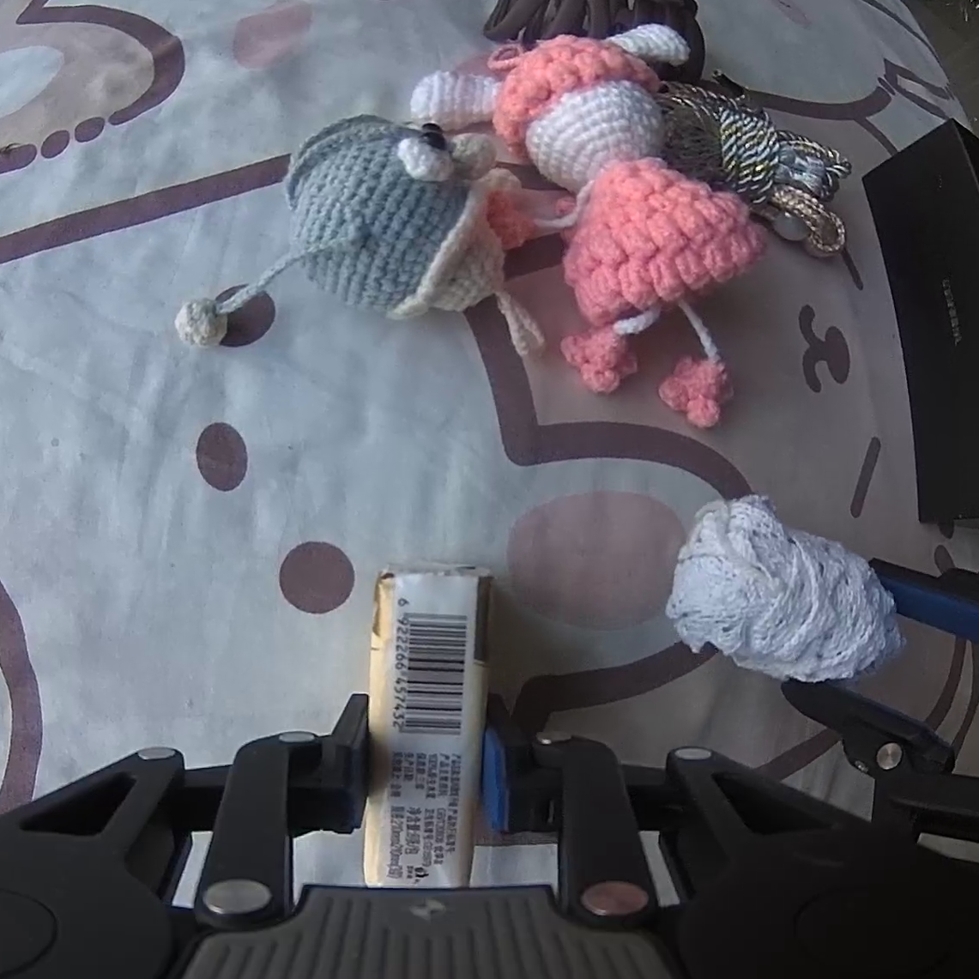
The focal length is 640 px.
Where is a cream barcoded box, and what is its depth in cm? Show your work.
Position in the image: (429, 631)
Endpoints: (369, 724), (482, 728)
Apparent size = √((482 − 369)² + (728 − 724)²) = 113 px
Real size ≈ 2.3 cm
Depth = focal length × real size ÷ apparent size = 640 × 2.3 ÷ 113 = 13.0 cm
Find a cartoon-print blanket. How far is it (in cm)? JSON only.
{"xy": [39, 537], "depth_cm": 17.0}
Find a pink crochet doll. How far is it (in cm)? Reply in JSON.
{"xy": [572, 104], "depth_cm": 14.8}
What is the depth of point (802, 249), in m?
0.208
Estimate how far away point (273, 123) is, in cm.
17.7
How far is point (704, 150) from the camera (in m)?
0.169
